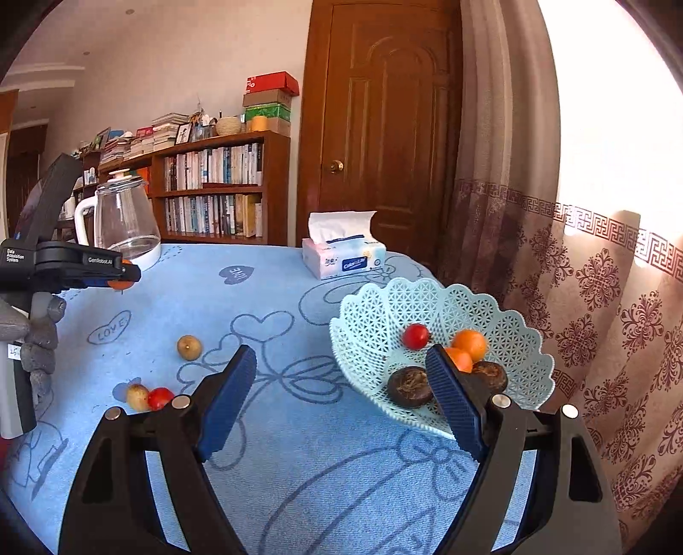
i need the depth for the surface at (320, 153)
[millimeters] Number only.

1221

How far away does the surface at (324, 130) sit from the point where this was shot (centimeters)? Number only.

117.2

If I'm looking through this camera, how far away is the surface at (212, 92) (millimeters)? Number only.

1109

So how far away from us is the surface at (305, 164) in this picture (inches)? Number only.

49.4

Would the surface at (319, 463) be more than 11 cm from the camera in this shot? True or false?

True.

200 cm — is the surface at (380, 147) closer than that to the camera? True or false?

True.

